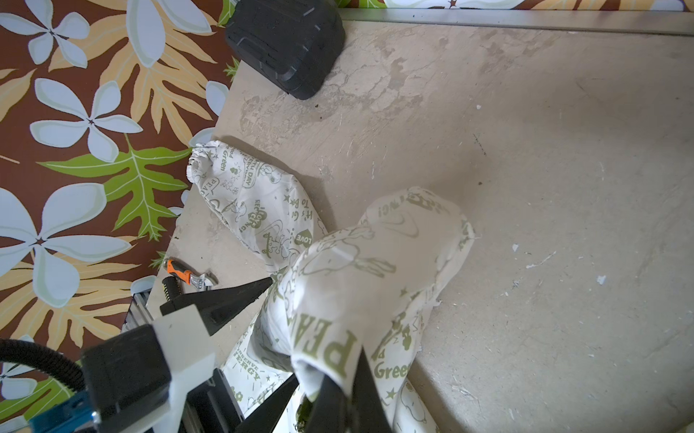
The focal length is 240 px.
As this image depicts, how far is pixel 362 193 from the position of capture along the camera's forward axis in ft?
1.19

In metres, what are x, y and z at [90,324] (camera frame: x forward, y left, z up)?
(0.570, 0.599, -0.240)

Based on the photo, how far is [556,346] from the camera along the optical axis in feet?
0.78

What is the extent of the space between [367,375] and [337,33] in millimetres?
447

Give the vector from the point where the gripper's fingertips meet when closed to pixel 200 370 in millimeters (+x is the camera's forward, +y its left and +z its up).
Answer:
(27, 74, -22)

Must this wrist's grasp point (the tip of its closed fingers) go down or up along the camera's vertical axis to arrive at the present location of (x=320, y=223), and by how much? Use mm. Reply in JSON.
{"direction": "up", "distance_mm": 40}

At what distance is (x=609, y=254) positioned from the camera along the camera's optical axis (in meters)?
0.23

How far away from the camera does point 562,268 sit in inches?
9.60

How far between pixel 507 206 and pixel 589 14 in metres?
0.23

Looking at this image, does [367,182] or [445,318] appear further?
[367,182]

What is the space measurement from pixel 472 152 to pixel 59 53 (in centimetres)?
65.4

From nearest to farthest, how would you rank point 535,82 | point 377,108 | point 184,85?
1. point 535,82
2. point 377,108
3. point 184,85

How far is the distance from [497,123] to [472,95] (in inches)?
1.92

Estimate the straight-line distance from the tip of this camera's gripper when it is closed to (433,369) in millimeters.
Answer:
244

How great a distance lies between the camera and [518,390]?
24.5 cm

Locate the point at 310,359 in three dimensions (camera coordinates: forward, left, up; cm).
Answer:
(7.4, 1.1, -4.1)

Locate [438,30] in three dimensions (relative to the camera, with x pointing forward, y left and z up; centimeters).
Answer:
(34.3, -13.2, 24.5)

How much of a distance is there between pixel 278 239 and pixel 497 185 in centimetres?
32.4

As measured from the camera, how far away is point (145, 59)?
47.9cm

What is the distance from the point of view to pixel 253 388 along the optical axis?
391 millimetres

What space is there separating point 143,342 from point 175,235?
1.837ft

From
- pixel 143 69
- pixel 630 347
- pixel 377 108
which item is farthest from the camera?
pixel 143 69

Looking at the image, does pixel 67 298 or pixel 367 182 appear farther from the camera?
pixel 67 298

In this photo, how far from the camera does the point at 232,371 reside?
0.41 meters

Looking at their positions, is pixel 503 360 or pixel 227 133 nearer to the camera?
pixel 503 360

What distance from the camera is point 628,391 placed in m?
0.21

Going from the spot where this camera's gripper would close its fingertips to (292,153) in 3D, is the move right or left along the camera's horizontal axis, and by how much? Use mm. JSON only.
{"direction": "left", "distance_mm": 95}
